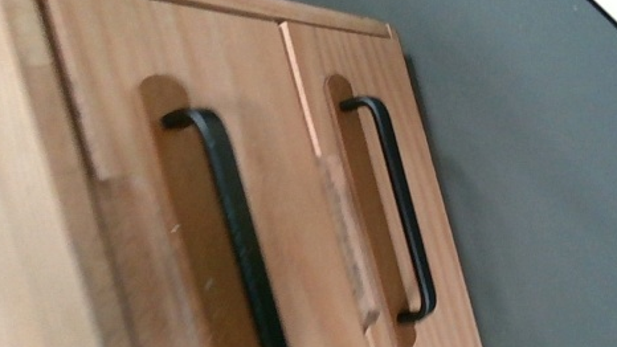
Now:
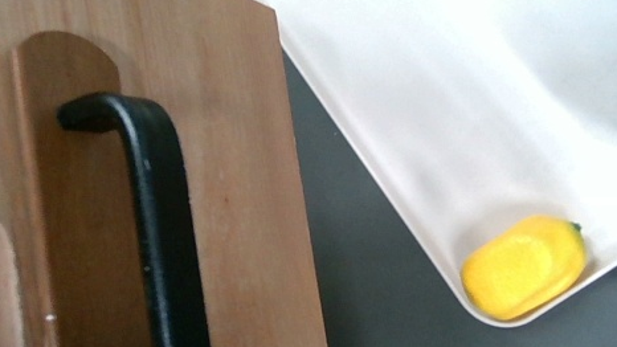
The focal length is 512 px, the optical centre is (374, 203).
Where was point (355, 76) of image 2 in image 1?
out of view
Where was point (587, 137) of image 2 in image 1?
out of view
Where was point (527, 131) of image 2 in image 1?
out of view
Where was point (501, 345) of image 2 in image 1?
out of view
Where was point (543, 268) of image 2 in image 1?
out of view
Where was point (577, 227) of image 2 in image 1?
out of view
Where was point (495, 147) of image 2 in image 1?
out of view
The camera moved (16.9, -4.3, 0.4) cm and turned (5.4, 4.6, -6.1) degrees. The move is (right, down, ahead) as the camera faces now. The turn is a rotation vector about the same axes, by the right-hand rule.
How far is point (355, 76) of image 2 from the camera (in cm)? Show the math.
Match in image 1: out of view, so can't triangulate
Depth ≈ 40.0 cm
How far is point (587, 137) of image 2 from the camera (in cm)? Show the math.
Match in image 1: out of view, so can't triangulate
Depth ≈ 32.6 cm
